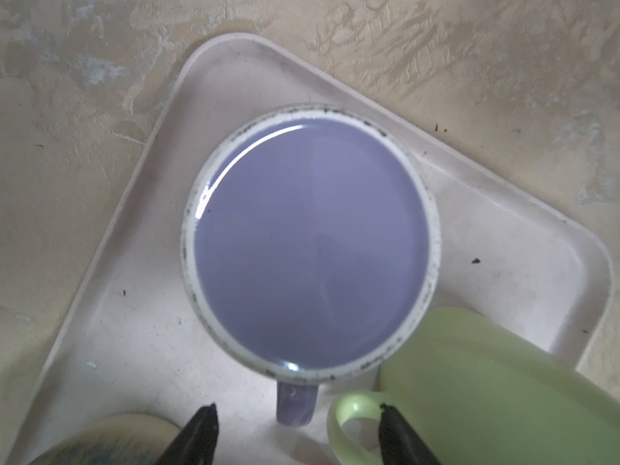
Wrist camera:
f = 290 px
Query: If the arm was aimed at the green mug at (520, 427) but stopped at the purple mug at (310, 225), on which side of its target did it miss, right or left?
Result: left
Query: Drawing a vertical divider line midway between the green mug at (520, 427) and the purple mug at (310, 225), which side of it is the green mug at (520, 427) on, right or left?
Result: right
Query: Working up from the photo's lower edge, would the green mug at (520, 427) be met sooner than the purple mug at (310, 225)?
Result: yes
